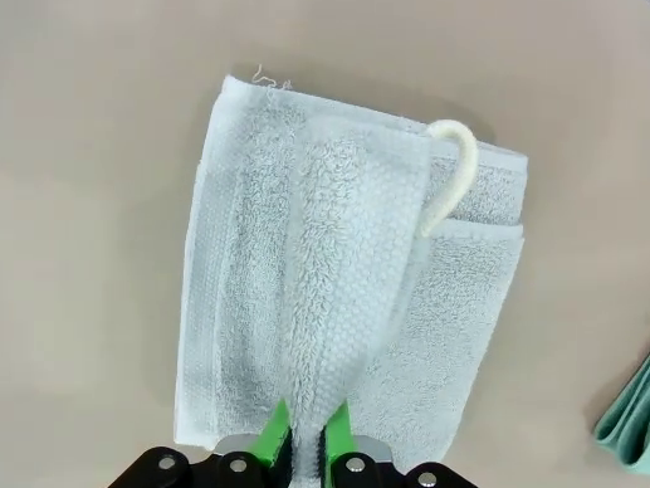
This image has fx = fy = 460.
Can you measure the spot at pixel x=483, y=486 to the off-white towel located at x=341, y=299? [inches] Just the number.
11.2
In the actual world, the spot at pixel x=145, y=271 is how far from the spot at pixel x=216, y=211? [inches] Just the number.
2.1
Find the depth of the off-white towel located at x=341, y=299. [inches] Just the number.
5.0
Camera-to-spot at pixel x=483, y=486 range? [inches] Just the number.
12.4
